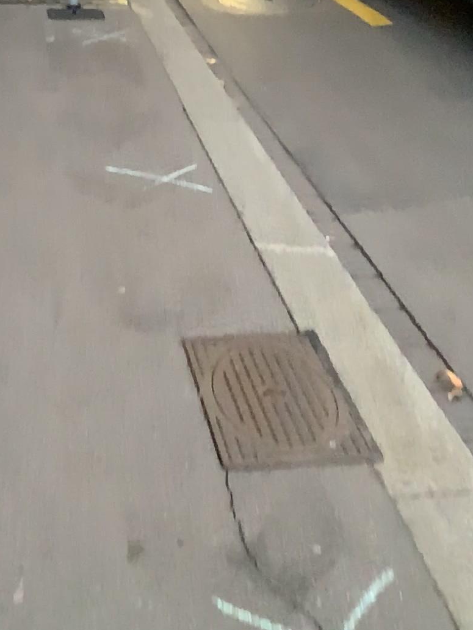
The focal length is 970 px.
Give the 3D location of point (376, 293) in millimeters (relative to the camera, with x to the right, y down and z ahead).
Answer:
(436, -68, 3050)

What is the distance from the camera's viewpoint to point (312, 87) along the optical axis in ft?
15.7

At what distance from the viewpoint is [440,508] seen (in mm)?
2077

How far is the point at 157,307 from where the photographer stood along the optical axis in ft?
8.87

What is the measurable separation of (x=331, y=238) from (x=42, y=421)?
147 cm

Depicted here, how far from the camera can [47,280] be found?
2.79 meters

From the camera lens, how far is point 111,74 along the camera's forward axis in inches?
181

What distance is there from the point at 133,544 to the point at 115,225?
144 cm

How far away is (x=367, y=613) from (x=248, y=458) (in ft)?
1.55

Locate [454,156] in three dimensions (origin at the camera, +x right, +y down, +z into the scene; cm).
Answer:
(92, -67, 412)

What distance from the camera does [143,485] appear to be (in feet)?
6.76

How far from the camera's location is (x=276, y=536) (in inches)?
77.2

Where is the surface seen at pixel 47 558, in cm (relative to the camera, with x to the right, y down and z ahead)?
(-36, 46, 186)

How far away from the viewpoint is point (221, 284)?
2.84 metres

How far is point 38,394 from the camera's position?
232cm
